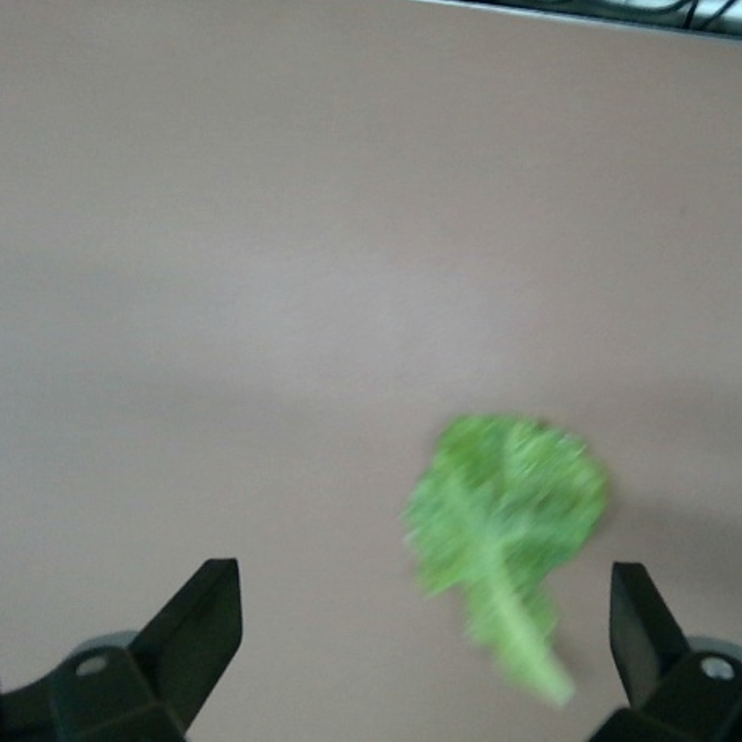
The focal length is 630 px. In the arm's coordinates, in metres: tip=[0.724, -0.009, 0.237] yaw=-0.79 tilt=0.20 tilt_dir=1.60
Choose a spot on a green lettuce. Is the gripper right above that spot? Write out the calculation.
Green lettuce: pixel (509, 502)
Spot straight below the gripper: (504, 475)
Error right in the image: about 0.002 m
Error up in the image: about -0.016 m
Image right, in the arm's axes = (cos(yaw), sin(yaw)) = (cos(-0.79), sin(-0.79)) = (0.704, -0.710)
Image up, in the arm's axes = (-sin(yaw), cos(yaw)) = (0.710, 0.704)
Move = error right * image right + error up * image up = 0.002 * (0.704, -0.710) + (-0.016) * (0.710, 0.704) = (-0.010, -0.013) m
Goal = tip + move = (0.724, -0.009) + (-0.010, -0.013) = (0.714, -0.022) m
Length of the move = sqrt((-0.010)^2 + (-0.013)^2) = 0.016 m
Lined up (within 0.02 m)? 0.016 < 0.02, so yes
